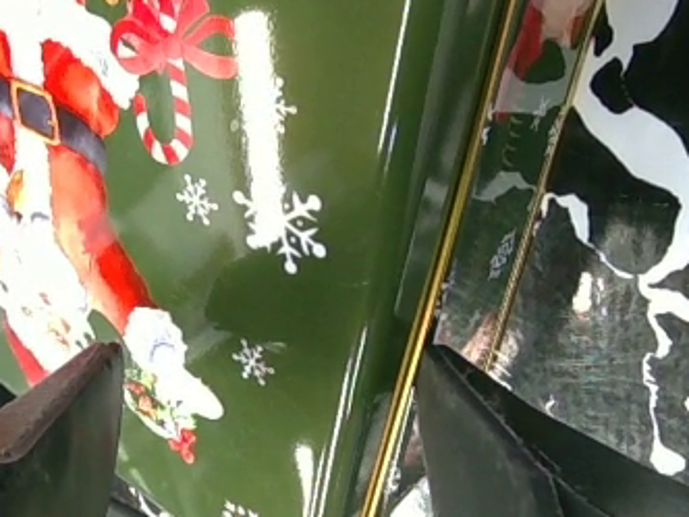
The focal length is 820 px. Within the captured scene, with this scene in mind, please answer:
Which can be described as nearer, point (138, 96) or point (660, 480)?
point (660, 480)

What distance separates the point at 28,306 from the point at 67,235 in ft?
0.104

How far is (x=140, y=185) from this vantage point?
5.73 inches

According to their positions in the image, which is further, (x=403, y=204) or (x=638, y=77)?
(x=638, y=77)

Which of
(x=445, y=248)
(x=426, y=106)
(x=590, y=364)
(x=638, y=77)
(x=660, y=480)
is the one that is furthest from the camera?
(x=590, y=364)

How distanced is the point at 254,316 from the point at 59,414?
0.043m

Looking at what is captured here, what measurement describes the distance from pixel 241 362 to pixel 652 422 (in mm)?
93

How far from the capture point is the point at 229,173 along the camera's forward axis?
13.1 centimetres

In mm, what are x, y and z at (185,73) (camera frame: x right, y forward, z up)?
(-25, 128, 30)

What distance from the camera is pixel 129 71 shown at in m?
0.136

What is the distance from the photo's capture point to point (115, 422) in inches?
5.48

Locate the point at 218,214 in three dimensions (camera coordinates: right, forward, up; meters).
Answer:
(-0.021, 0.136, 0.007)

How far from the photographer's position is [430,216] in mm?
122

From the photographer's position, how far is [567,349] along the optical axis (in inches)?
7.34

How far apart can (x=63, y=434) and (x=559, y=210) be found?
0.367 feet

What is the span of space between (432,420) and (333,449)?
2.0 cm

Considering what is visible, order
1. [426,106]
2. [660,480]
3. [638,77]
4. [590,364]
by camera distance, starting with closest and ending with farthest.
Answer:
[660,480] → [426,106] → [638,77] → [590,364]

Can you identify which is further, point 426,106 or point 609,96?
point 609,96

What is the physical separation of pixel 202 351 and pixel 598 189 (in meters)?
0.085

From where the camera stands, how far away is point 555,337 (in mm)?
187

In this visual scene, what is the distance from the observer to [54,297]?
178 mm

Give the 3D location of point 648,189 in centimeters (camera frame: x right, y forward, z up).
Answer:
(5.8, 16.1, 1.3)

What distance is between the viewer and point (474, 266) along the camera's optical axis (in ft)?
0.483
